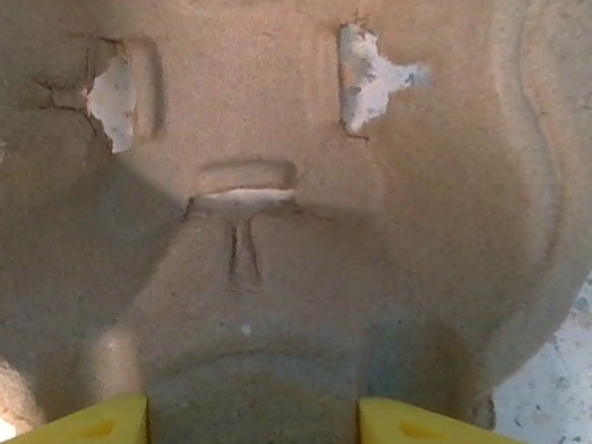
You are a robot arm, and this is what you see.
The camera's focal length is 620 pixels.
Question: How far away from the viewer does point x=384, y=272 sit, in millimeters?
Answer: 105

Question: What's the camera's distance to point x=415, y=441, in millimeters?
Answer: 77

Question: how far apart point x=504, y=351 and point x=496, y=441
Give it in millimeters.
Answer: 16

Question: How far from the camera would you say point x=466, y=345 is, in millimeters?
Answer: 92

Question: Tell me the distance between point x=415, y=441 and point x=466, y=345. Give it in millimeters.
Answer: 20

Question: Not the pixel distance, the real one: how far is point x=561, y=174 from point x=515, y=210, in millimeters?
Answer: 8

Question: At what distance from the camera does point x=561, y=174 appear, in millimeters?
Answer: 88

